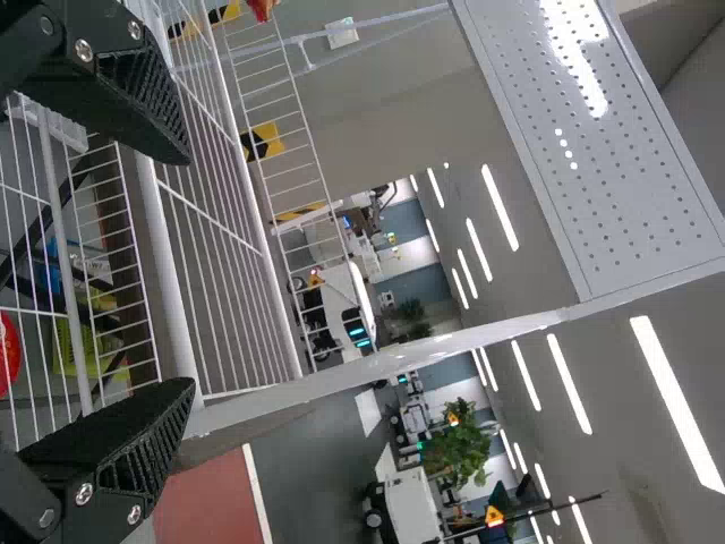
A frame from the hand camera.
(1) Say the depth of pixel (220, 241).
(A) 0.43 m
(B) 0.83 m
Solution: (A)
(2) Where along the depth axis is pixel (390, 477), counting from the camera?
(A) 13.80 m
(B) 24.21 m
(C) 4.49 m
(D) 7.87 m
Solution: (C)
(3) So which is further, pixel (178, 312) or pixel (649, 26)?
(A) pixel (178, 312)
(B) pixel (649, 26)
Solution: (B)
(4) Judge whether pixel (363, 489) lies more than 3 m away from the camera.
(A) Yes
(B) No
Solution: (A)
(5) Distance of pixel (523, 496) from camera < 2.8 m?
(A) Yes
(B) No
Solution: (B)
